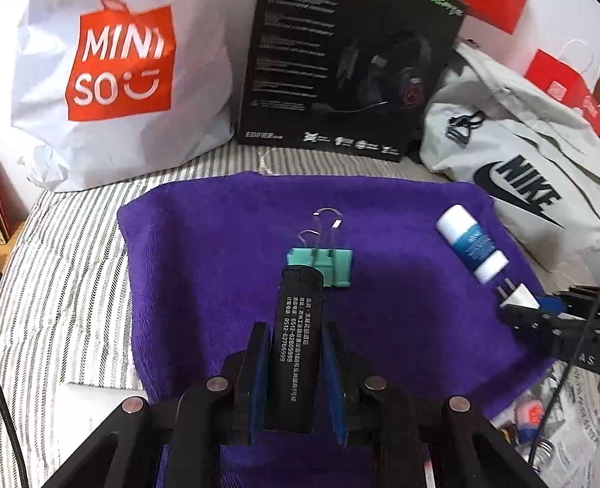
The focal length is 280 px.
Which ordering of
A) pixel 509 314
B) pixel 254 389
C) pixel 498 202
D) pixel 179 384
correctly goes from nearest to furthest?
pixel 254 389 < pixel 179 384 < pixel 509 314 < pixel 498 202

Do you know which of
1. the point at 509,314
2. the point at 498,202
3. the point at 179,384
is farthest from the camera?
the point at 498,202

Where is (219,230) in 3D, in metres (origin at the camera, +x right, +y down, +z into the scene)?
(-0.058, -0.010, 0.197)

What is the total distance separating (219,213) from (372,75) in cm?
20.8

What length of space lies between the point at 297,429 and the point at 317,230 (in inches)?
6.25

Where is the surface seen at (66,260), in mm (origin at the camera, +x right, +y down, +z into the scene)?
(-188, 10, 167)

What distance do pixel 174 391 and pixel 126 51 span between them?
202 mm

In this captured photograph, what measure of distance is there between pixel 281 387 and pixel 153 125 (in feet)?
0.667

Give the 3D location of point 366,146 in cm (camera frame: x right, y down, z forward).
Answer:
(8.1, -11.9, 31.9)

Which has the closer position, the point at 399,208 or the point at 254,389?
the point at 254,389

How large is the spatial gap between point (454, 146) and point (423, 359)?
0.867ft

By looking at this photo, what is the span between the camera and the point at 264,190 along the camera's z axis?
20.8cm

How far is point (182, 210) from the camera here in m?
0.186

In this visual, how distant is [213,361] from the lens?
0.145 meters

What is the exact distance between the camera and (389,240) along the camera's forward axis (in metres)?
0.235

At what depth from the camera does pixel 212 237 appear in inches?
7.60

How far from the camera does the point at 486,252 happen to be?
21.3cm

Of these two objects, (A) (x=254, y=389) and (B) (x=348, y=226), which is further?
(B) (x=348, y=226)

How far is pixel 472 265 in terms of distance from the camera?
22.5 centimetres

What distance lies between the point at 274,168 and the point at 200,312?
0.172 m

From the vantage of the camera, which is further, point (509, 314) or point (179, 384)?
point (509, 314)

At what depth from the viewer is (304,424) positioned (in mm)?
88

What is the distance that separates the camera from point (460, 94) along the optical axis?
262 mm
